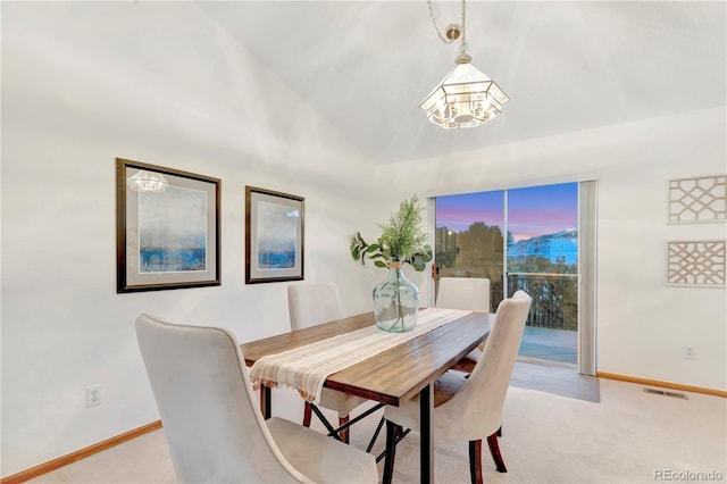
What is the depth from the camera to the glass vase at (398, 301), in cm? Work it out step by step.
Opposite edges: (396, 261), (396, 332)
Real size across the line of sight: about 39.0 cm
Size in pixels = 332 - 261 = 71 px
Focal length: about 340 px
Distance = focal length * real size / size in pixels = 340 * 39.0 / 71 = 186.8 cm
